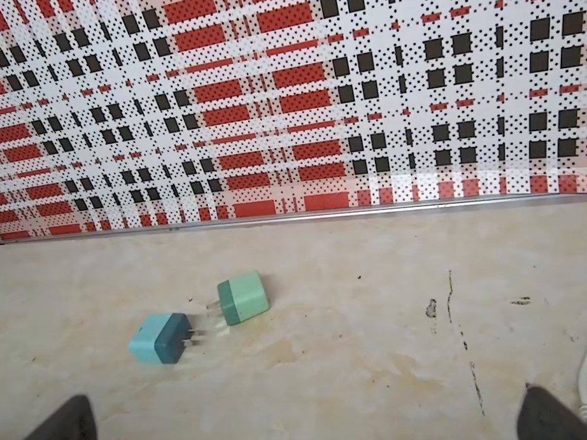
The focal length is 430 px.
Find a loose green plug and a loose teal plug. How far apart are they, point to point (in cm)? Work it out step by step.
Loose green plug: at (243, 298), depth ≈ 42.6 cm
Loose teal plug: at (155, 339), depth ≈ 40.3 cm
Gap in the image plane ≈ 8.5 cm
Depth gap = 42.6 − 40.3 = 2.3 cm
Straight-line distance = √(gap in the image plane² + depth gap²) = √(8.5² + 2.3²) = 8.8 cm
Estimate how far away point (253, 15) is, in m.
0.52
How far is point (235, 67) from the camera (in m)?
0.56
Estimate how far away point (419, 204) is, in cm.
57.5
